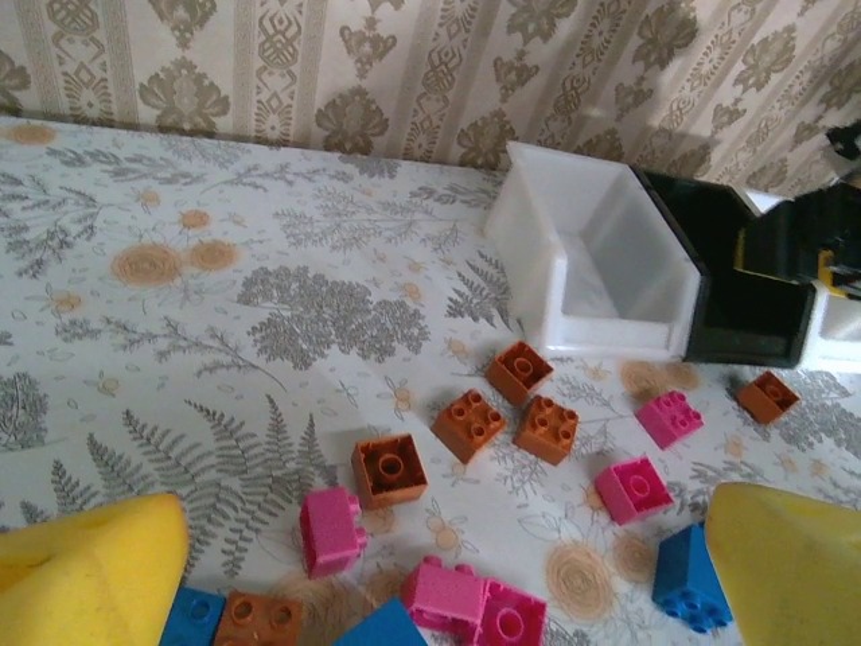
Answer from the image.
Once the picture is rotated 180 degrees, which would have the smaller top-origin y pixel value, the blue brick located at x=686, y=591 or the orange brick located at x=471, y=423? the blue brick
Does a push to the left in the image carry the orange brick located at x=471, y=423 away from or toward the pink brick located at x=332, y=541? toward
Of the blue brick located at x=686, y=591 or the pink brick located at x=332, y=541, which would a right-moving sweep hit last? the blue brick
Coming at the blue brick located at x=686, y=591 from the same side as the orange brick located at x=471, y=423: is that the right or left in the camera image? left
